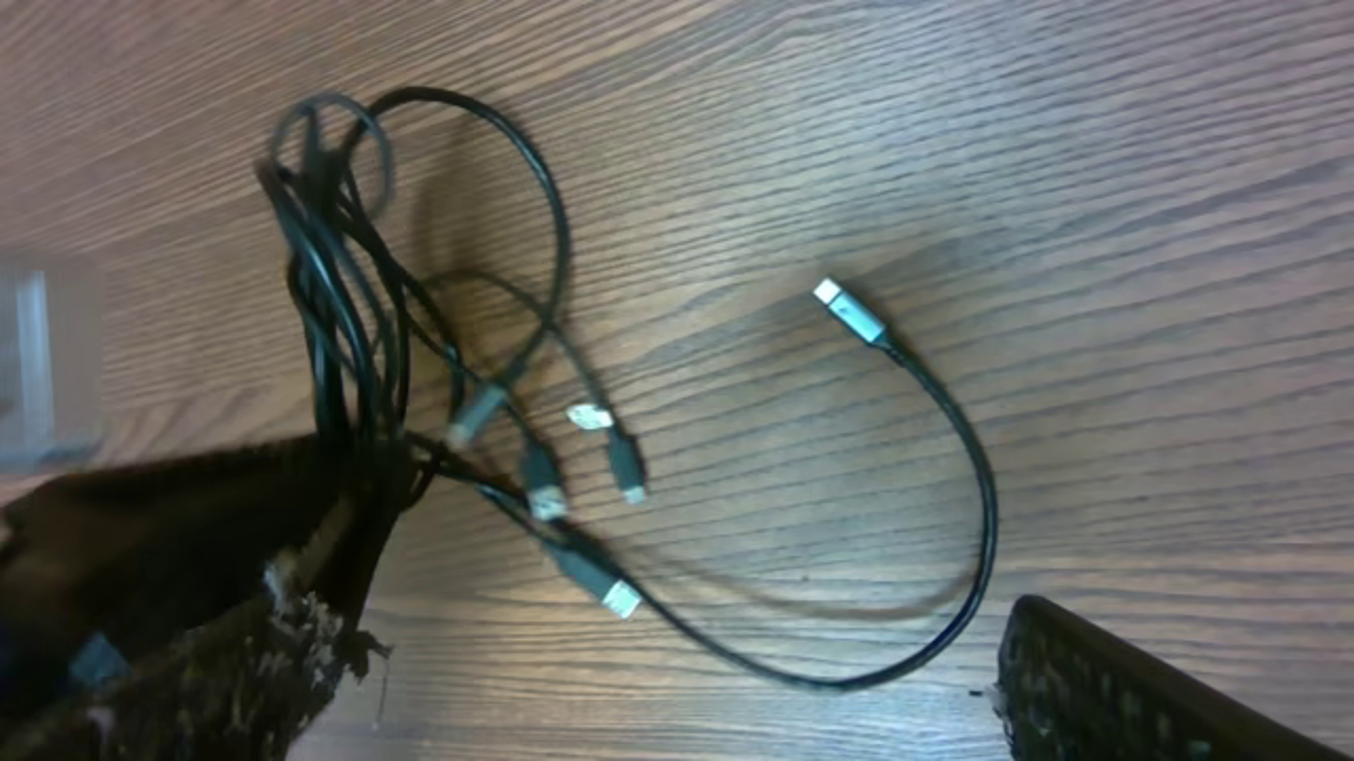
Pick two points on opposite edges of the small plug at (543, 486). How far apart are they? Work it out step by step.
Actual size ≈ 3.5 cm
Edge pixels: (534, 443), (551, 518)
Size in pixels = √((551 - 534)² + (518 - 443)²) = 77 px
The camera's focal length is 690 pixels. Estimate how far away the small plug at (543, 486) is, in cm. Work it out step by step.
Distance = focal length · actual size / size in pixels = 690 · 3.5 / 77 = 31.4 cm
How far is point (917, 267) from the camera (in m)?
0.245
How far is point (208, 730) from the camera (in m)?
0.076
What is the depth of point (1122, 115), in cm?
21.7
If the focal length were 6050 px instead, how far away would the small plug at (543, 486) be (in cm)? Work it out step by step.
Distance = focal length · actual size / size in pixels = 6050 · 3.5 / 77 = 275.0 cm
